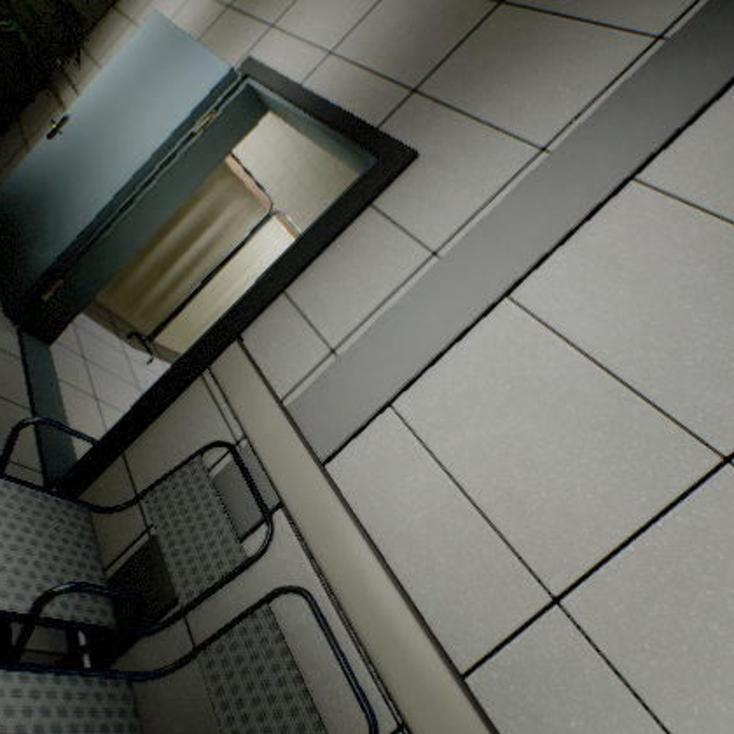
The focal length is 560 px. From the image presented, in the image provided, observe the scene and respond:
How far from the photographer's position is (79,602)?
1496 mm

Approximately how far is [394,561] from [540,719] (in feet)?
1.70

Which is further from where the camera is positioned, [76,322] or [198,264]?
[198,264]

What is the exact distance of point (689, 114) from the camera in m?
1.73

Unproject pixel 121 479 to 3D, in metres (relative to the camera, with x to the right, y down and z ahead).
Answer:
(-1.03, 0.48, 2.28)

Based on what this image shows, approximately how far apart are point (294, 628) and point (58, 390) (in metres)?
2.46

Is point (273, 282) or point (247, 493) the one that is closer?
point (247, 493)

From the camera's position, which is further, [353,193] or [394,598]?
[353,193]

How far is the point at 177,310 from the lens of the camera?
498cm

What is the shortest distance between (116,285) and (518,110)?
363 centimetres

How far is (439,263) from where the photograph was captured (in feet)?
6.35

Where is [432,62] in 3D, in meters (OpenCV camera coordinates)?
(0.28, -1.29, 2.59)

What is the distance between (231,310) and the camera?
2.41m

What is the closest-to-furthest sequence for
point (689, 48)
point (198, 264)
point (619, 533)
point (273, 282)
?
point (619, 533) < point (689, 48) < point (273, 282) < point (198, 264)

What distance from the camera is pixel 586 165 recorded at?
71.9 inches

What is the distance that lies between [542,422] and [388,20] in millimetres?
2368

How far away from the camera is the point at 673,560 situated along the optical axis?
1.18 metres

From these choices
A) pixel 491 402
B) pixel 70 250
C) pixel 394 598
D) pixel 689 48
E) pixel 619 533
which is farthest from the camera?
pixel 70 250

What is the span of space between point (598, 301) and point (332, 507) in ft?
3.12

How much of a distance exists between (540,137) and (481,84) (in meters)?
0.46

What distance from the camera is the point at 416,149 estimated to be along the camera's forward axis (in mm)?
2345

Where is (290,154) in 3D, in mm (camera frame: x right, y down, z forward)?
(-1007, -2722, 7700)

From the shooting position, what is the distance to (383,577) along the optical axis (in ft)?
4.70
